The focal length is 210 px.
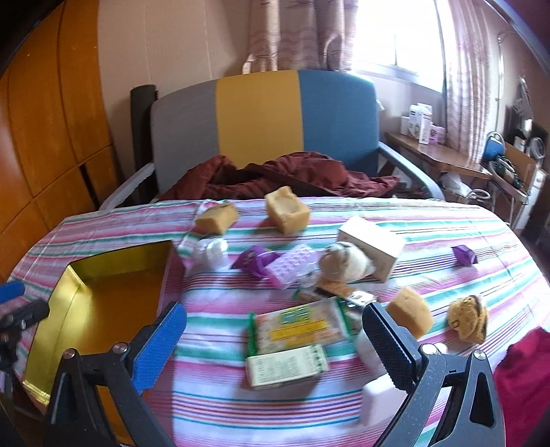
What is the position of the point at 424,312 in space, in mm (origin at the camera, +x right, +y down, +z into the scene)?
(152, 72, 165)

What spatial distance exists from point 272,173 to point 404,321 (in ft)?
1.57

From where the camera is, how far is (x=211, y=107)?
800mm

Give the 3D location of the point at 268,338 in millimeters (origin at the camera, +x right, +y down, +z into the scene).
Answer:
(-5, 102, 207)

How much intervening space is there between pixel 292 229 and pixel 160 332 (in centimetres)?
29.7

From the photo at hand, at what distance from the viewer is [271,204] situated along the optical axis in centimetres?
36.7

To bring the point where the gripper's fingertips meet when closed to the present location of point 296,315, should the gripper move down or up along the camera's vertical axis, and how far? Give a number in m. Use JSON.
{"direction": "down", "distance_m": 0.044}

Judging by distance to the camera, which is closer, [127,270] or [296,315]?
[296,315]

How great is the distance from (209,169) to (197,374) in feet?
1.80

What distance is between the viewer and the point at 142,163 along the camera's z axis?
983mm

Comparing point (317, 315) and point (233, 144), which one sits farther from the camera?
point (233, 144)

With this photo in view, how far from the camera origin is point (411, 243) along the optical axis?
33.4 cm

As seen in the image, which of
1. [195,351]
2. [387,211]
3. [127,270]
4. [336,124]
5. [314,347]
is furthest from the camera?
[336,124]

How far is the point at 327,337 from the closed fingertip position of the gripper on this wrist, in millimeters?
106

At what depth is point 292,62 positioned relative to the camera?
2.597 ft

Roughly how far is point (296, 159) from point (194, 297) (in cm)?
46.8

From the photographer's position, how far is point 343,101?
2.520 ft

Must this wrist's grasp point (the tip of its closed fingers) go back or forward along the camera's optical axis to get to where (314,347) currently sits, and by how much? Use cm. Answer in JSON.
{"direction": "forward", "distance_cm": 5.6}

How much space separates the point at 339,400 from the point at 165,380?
0.613 feet

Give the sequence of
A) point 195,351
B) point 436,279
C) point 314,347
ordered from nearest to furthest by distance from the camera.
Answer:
point 314,347 < point 195,351 < point 436,279

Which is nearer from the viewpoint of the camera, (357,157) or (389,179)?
(389,179)

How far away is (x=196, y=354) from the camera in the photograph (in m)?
0.21

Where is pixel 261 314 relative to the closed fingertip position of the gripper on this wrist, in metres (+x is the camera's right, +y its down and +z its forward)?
(-0.017, 0.054, 0.123)

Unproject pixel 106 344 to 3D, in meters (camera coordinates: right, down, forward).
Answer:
(-0.242, 0.150, 0.206)

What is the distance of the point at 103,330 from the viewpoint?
0.734 feet

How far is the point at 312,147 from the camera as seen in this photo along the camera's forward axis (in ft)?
2.84

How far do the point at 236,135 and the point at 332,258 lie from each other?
2.682ft
